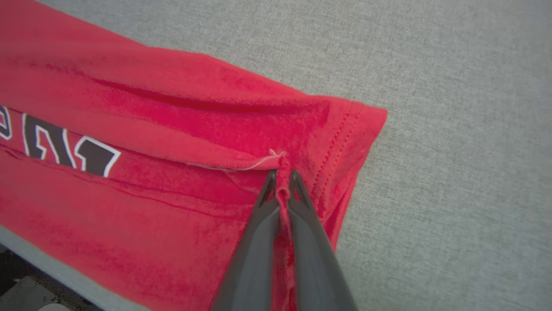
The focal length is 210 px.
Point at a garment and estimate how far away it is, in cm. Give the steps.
Position in the image: (148, 132)
Edge pixels: (120, 294), (194, 53)
Apparent span = sqrt((194 - 120)^2 + (294 - 53)^2) = 252 px
True span: about 14.9 cm
Distance from the camera = focal length * true span / apparent span = 210 * 14.9 / 252 = 12.4 cm
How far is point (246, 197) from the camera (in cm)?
11.9
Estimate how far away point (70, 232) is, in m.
0.123
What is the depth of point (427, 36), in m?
0.139
